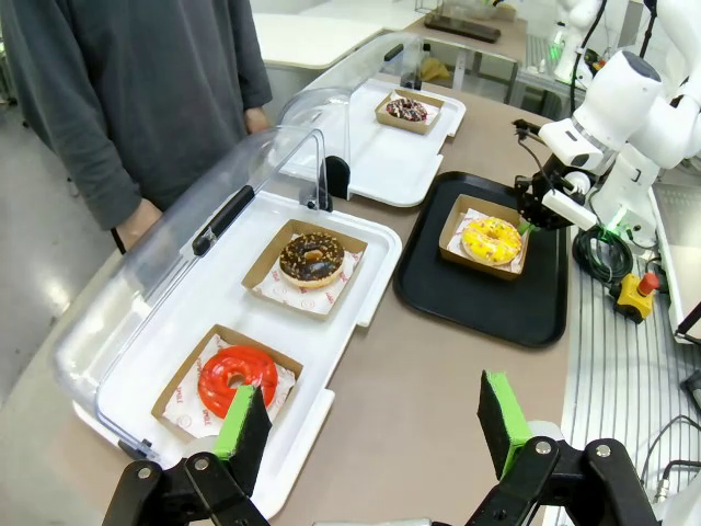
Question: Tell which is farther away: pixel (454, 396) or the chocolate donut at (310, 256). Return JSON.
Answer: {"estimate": "chocolate donut at (310, 256)"}

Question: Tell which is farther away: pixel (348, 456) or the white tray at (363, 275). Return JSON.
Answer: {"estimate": "white tray at (363, 275)"}

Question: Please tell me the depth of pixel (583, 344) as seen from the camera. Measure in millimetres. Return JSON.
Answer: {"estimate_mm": 661}

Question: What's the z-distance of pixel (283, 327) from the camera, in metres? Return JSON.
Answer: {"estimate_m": 0.510}

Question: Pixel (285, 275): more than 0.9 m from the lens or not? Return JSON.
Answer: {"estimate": false}

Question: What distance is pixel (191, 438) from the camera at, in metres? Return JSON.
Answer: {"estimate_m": 0.395}

